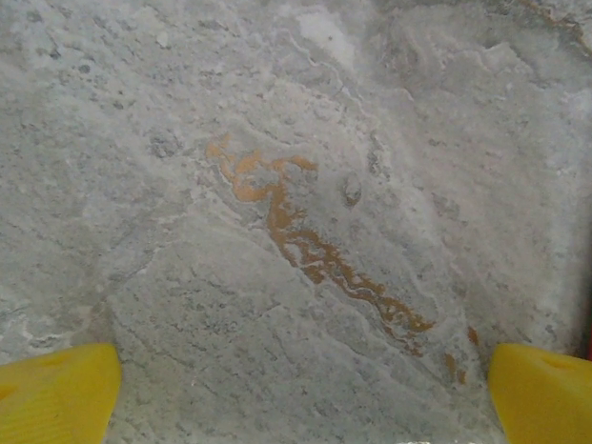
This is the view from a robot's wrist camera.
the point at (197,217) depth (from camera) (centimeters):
9.4
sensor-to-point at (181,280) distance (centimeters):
9.5
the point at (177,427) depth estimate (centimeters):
9.7
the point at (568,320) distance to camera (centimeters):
9.2
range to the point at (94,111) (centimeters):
9.3
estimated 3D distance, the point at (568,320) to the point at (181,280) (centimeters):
9.8
